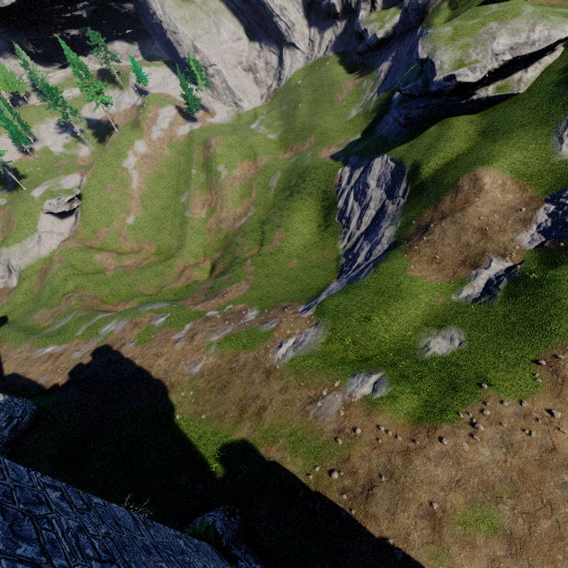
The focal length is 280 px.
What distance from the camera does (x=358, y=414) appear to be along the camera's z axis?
50.2 ft

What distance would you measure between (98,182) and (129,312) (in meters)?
39.6

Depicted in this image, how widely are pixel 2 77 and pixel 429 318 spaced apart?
97.9m

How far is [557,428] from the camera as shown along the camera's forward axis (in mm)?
11953

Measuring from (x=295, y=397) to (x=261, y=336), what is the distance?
7067 millimetres

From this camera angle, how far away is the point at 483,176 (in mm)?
22672

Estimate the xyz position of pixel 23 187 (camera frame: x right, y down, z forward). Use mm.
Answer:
(-53885, -19920, 58750)

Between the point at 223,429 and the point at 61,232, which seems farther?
the point at 61,232

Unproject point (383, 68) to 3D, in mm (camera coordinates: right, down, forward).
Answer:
(16875, -36375, 48000)

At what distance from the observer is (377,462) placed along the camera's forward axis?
43.1ft

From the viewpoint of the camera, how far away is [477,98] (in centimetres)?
2723

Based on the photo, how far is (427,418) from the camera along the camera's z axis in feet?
45.8

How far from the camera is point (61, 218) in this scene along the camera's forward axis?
2196 inches

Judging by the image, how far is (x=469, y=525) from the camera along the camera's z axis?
417 inches

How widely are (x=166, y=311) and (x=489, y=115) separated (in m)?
37.8

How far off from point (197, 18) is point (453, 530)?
92112 millimetres

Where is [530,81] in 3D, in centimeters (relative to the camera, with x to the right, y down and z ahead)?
(2165, -1783, 2497)

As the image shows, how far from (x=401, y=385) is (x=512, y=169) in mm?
19516

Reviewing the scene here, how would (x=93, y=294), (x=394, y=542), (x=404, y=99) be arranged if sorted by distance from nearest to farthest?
(x=394, y=542)
(x=404, y=99)
(x=93, y=294)

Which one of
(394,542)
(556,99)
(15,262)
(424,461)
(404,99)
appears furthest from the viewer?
(15,262)

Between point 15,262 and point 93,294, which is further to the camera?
point 15,262

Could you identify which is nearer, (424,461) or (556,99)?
(424,461)

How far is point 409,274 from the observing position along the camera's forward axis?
848 inches
